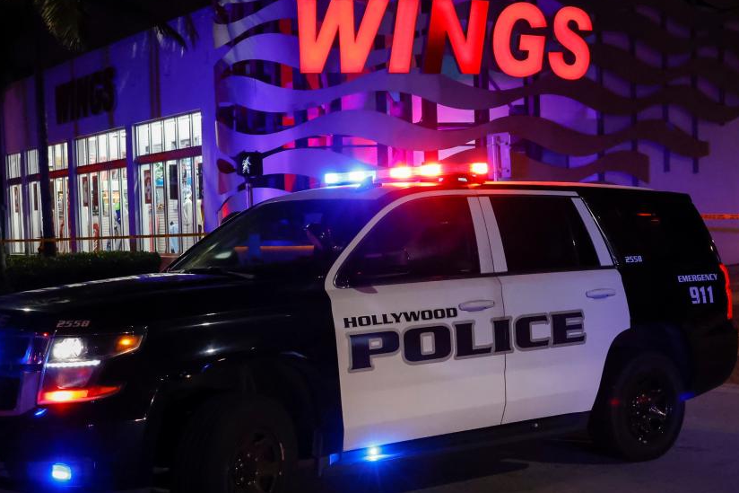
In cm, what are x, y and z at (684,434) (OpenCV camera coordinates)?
(249, 148, 885)

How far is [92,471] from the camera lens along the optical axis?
566 cm

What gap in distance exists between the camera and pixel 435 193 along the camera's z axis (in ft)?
23.2

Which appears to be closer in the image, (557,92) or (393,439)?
(393,439)

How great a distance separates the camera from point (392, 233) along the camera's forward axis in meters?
6.87

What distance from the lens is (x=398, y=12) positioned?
23777 millimetres

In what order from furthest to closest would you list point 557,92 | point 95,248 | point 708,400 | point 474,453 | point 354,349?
point 95,248 → point 557,92 → point 708,400 → point 474,453 → point 354,349

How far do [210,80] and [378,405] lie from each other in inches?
868

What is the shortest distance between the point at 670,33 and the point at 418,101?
6.25 metres

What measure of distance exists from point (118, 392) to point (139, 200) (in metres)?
28.6

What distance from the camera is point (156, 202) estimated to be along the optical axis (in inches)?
1288

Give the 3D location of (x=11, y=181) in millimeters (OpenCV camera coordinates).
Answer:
(-14042, -2543, 45298)

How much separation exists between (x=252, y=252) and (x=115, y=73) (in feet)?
91.7

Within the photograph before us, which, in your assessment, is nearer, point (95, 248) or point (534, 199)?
point (534, 199)

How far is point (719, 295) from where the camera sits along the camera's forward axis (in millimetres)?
8403

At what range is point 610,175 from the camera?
25.3 meters

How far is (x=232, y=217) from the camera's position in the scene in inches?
310

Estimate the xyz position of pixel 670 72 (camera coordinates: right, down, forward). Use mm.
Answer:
(7016, -4060, 26027)

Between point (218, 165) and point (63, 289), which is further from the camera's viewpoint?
point (218, 165)

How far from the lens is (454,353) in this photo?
6.75 m

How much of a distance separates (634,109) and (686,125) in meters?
2.23

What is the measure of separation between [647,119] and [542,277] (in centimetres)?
1947

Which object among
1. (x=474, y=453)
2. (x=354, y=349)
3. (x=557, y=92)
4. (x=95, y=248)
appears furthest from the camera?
(x=95, y=248)
